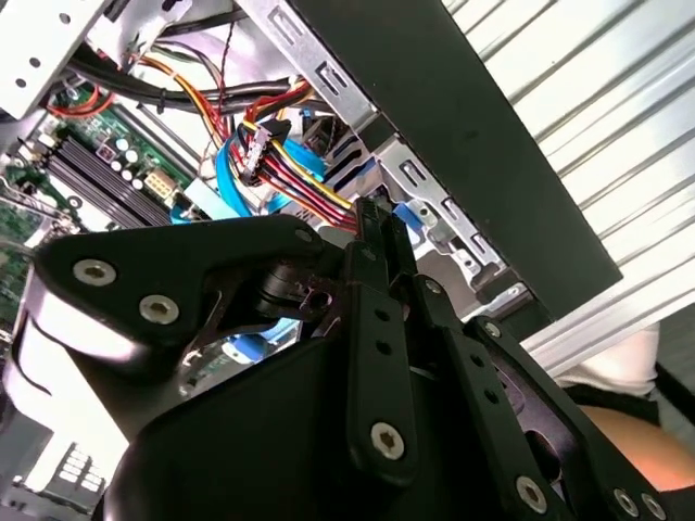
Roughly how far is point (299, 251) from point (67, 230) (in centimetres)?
32.0

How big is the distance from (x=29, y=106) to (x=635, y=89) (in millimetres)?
384

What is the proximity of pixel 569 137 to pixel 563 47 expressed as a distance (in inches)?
2.75

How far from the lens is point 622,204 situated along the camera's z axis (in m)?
0.375

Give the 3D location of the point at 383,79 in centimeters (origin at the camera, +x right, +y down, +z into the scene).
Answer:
(1.3, -6.1, 14.7)

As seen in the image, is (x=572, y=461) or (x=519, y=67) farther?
(x=519, y=67)

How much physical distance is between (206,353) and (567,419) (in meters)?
0.375

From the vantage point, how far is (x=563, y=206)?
0.175 metres

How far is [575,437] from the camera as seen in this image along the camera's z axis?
0.093m

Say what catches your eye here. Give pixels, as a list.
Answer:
- coloured cables (287, 160)

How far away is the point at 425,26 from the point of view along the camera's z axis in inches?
5.42

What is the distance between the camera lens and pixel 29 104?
15.8 centimetres

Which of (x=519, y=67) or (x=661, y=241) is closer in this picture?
(x=519, y=67)

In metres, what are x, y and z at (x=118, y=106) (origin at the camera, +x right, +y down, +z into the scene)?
(-0.164, -0.110, 0.308)

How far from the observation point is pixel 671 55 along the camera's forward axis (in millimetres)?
312

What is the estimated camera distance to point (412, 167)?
16.8 centimetres

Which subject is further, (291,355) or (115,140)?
(115,140)

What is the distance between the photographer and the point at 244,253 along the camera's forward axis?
0.317ft
